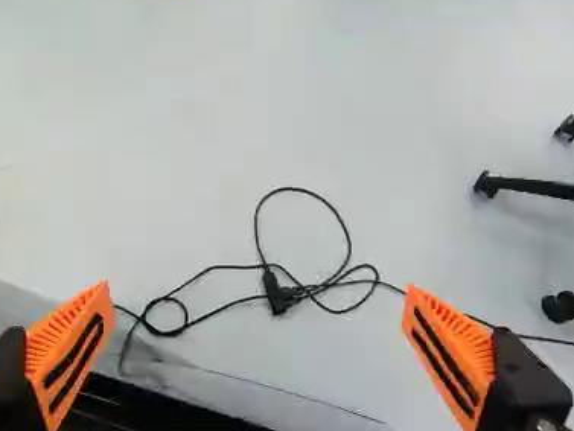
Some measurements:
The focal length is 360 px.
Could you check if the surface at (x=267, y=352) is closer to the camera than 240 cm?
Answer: Yes
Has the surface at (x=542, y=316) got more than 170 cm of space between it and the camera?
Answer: No
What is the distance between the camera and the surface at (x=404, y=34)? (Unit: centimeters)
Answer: 144.7 cm
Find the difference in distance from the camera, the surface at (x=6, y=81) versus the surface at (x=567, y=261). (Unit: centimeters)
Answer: 50.1 cm
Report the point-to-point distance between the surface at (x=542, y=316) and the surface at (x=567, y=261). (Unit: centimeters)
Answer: 17.8 cm
